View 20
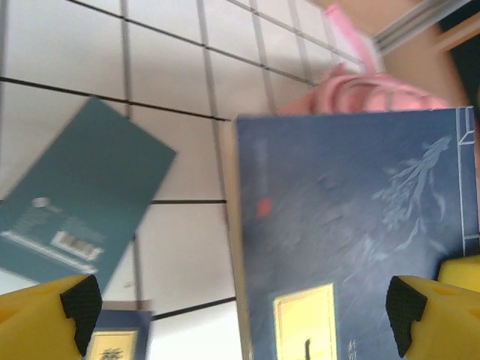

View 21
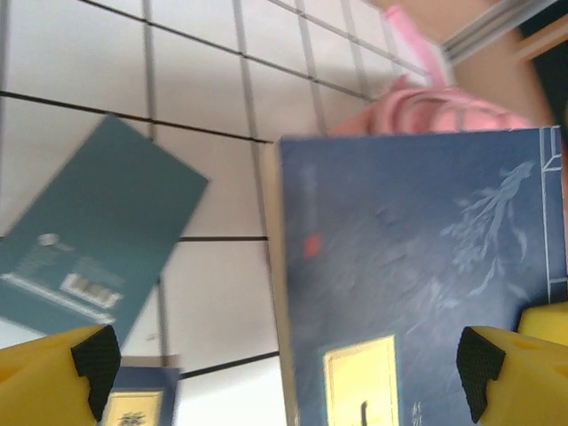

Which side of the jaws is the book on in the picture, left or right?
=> left
